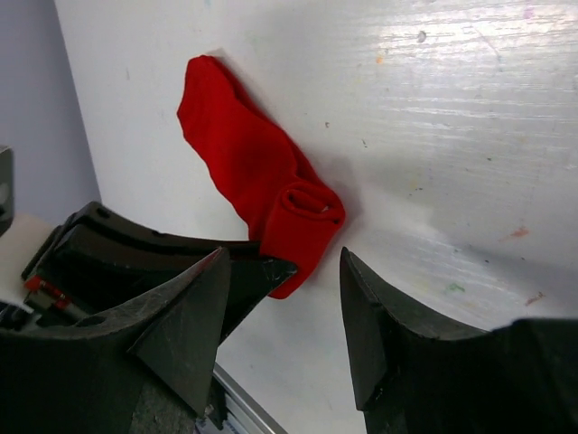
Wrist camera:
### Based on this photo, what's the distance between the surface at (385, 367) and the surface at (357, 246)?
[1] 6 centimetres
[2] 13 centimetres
[2]

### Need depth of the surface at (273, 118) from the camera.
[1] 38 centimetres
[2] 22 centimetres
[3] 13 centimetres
[2]

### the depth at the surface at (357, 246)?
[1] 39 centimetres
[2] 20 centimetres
[2]

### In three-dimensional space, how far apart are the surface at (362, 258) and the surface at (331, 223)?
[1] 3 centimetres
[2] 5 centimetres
[1]

